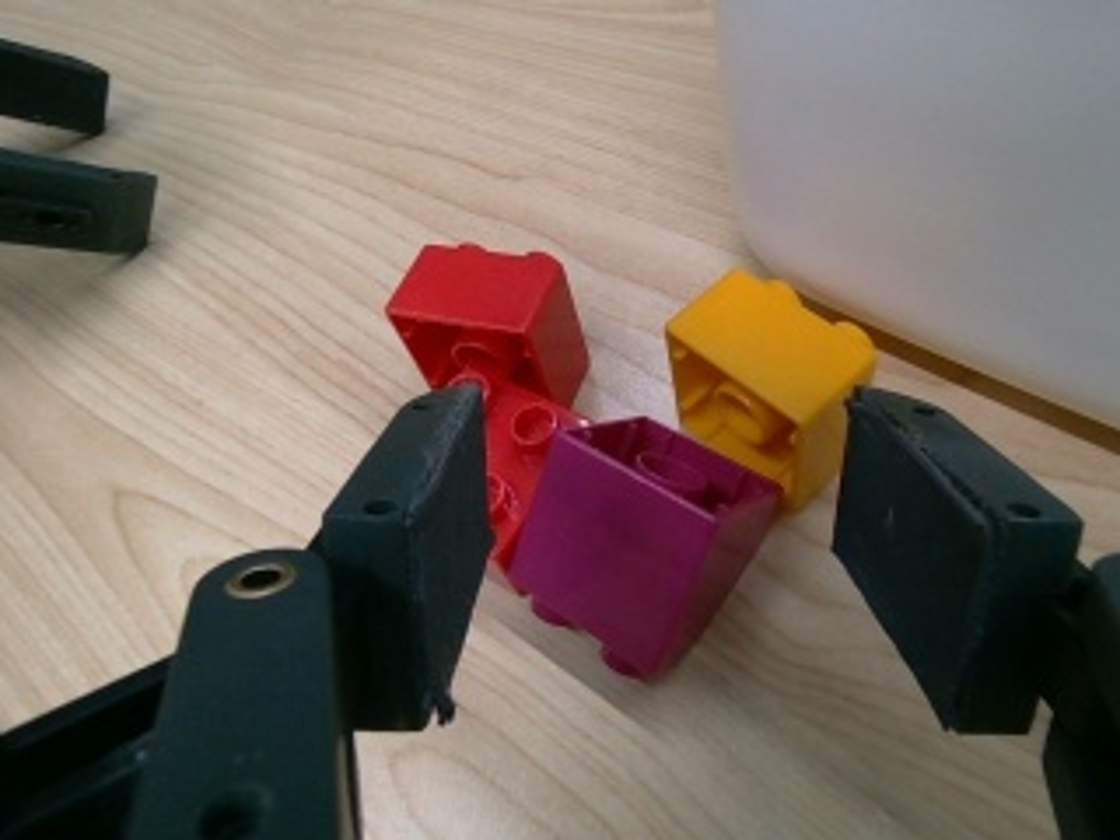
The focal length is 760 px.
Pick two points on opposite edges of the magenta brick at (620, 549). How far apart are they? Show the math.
True size ≈ 4.2 cm
Edges: (572, 627), (691, 437)
Size in the image = √((691 − 572)² + (627 − 437)²) = 224 px
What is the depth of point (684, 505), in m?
0.114
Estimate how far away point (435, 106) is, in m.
0.241
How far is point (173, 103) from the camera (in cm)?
27.2
